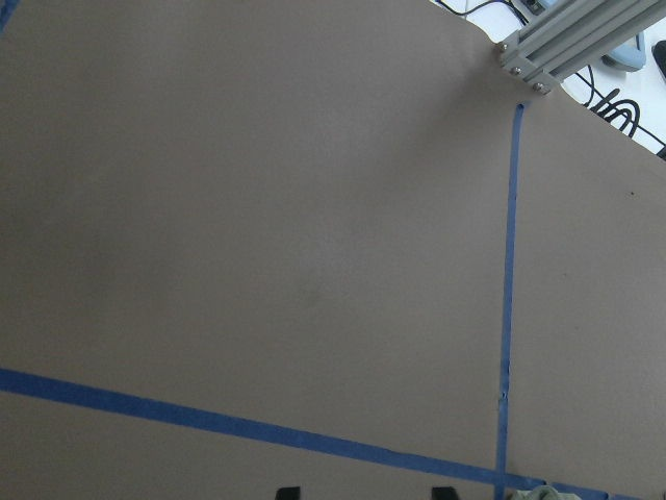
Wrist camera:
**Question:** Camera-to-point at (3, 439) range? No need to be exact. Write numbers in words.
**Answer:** Twenty-two centimetres

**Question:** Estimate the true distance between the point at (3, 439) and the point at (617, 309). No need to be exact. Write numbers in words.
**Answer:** Fifty centimetres

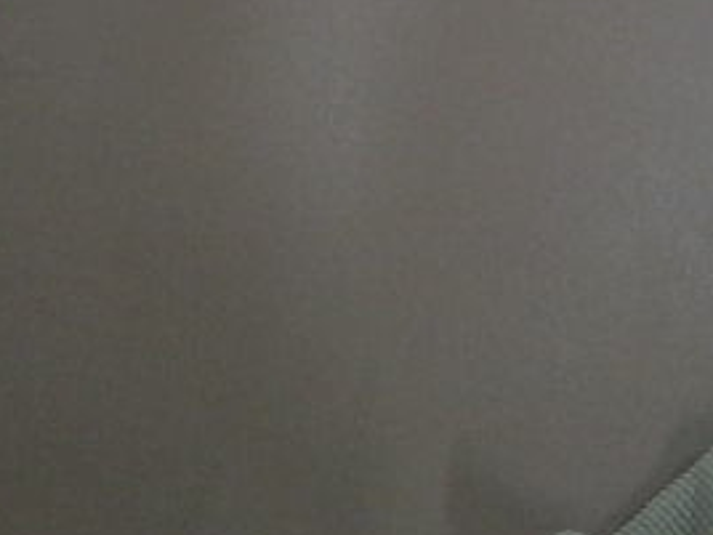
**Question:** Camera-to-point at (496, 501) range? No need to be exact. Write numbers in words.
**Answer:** Twenty-five centimetres

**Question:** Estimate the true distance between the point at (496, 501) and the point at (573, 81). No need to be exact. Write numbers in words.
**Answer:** Eleven centimetres

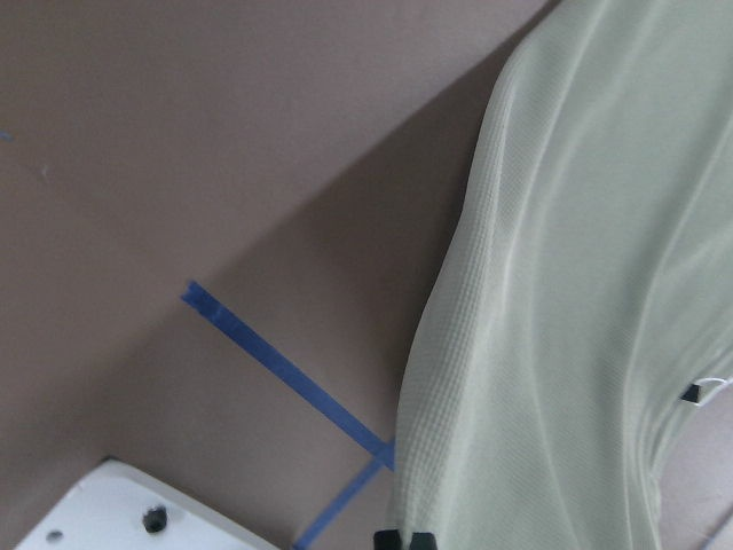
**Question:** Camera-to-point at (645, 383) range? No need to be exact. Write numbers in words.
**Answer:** Thirty-nine centimetres

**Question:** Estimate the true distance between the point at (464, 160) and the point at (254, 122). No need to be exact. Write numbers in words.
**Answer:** Eleven centimetres

